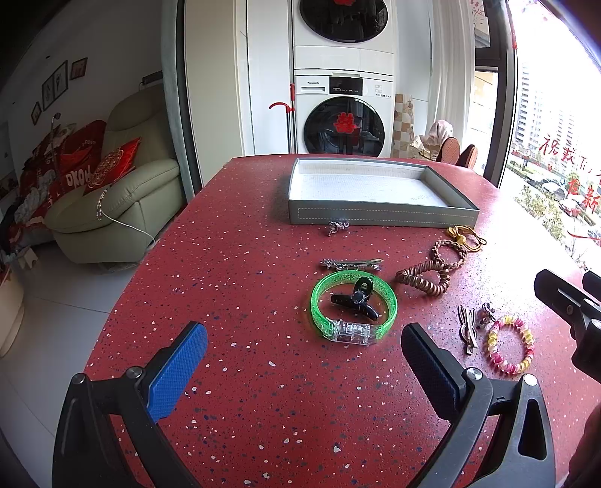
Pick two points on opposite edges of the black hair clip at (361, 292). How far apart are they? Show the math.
Physical span ≈ 3.0 cm
Edge pixels: (353, 310), (368, 277)
Span in the image = √((368 − 353)² + (310 − 277)²) = 36 px
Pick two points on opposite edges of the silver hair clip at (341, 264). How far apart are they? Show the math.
Physical span ≈ 6.1 cm
Edge pixels: (320, 264), (379, 265)
Span in the image = √((379 − 320)² + (265 − 264)²) = 59 px
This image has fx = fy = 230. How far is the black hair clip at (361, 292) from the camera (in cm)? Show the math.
Distance = focal length × physical span / span in the image = 230 × 3.0 / 36 = 19.2 cm
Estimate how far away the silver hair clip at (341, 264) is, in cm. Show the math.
Distance = focal length × physical span / span in the image = 230 × 6.1 / 59 = 23.8 cm
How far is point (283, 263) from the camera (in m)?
0.25
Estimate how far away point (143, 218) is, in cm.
85.4
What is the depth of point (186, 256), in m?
0.27
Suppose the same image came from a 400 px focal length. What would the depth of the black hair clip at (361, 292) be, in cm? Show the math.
Distance = focal length × physical span / span in the image = 400 × 3.0 / 36 = 33.3 cm
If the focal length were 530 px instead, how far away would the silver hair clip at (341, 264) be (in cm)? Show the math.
Distance = focal length × physical span / span in the image = 530 × 6.1 / 59 = 54.8 cm
